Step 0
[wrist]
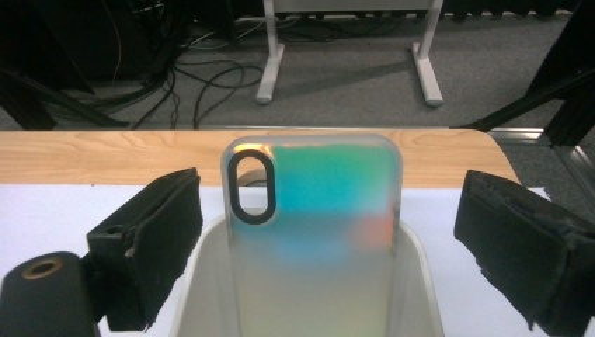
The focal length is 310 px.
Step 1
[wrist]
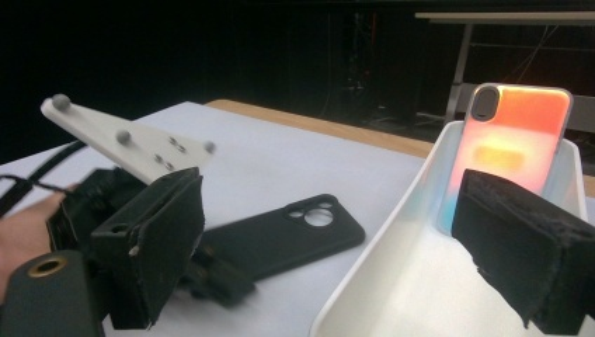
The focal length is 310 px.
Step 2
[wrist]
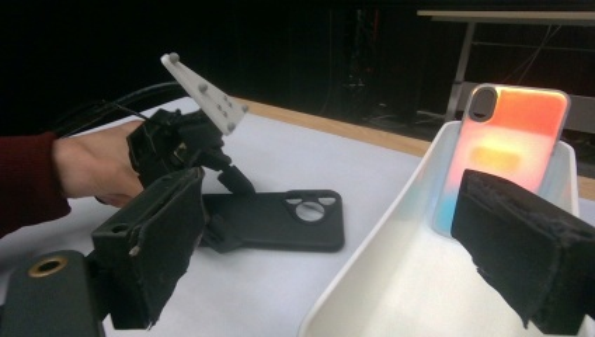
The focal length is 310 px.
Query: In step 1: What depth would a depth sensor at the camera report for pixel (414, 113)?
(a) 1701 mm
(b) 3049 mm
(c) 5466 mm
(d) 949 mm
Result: a
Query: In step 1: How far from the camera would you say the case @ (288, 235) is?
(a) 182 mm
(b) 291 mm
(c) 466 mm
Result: b
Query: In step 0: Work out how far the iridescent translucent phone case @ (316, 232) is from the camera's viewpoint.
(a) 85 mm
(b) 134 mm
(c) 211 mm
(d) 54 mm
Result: b
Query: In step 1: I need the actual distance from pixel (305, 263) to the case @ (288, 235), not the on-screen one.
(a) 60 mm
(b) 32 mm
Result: b
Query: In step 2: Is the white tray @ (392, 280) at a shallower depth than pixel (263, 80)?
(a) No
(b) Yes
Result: b
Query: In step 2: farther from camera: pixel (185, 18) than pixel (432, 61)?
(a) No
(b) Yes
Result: a
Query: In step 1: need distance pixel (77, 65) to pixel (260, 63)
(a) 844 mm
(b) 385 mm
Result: a
